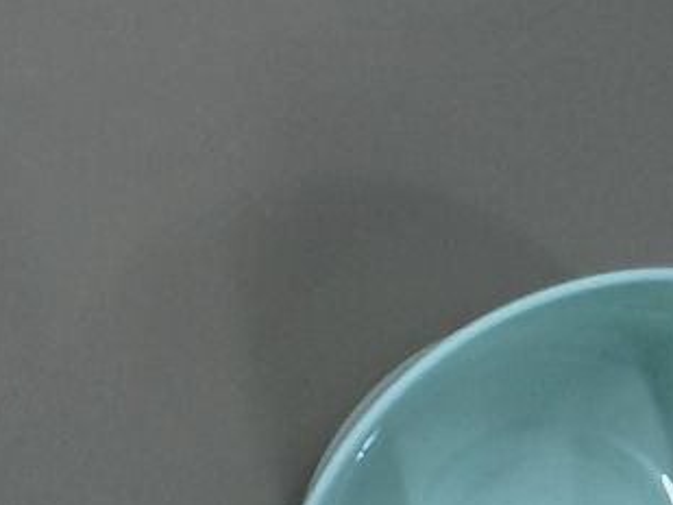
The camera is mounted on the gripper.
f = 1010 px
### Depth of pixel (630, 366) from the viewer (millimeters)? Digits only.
211

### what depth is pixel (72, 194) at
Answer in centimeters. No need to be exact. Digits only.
19

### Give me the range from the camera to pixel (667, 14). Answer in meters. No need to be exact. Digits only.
0.21

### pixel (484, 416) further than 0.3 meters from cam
No.

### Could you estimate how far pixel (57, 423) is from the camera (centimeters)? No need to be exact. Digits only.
19

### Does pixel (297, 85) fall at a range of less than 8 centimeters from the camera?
No.

